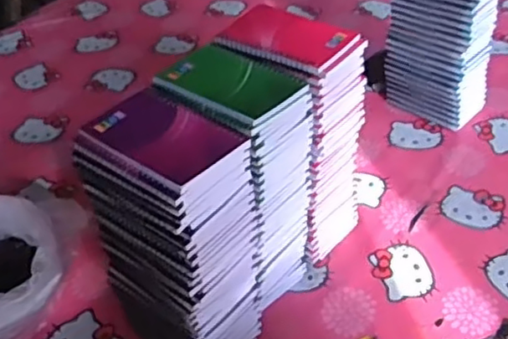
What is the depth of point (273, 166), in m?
0.634
